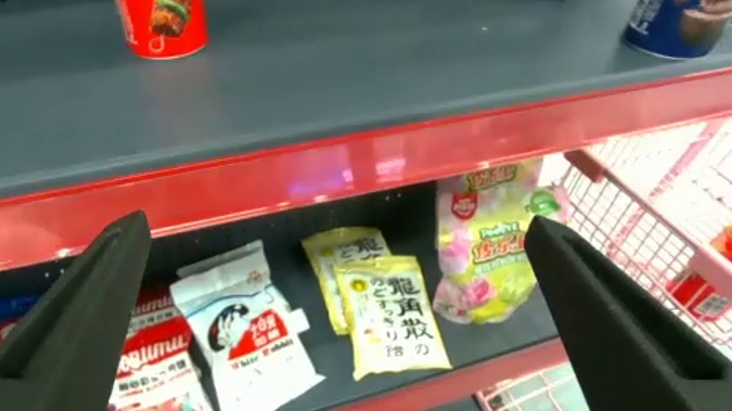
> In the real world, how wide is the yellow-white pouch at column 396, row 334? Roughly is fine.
12cm
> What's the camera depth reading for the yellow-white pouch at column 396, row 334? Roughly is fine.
67cm
